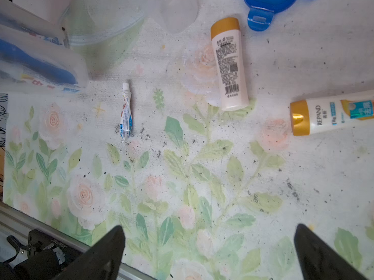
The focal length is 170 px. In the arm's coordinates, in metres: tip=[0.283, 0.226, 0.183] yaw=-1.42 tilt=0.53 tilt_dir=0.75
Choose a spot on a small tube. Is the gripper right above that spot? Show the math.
Small tube: at (126, 110)
Spot straight below the gripper: (245, 166)
Offset right in the picture ≈ -0.209 m
Offset up in the picture ≈ 0.085 m
Picture right, in the arm's axes = (cos(yaw), sin(yaw)) = (cos(-1.42), sin(-1.42)) = (0.150, -0.989)
Picture up, in the arm's axes = (-sin(yaw), cos(yaw)) = (0.989, 0.150)
Move = offset right · picture right + offset up · picture up = -0.209 · (0.150, -0.989) + 0.085 · (0.989, 0.150) = (0.053, 0.219) m
Goal = tip + move = (0.283, 0.226) + (0.053, 0.219) = (0.336, 0.445) m
Distance to move = √(0.053² + 0.219²) = 0.225 m
Lined up (within 0.02 m)? 0.225 ≥ 0.02, so no
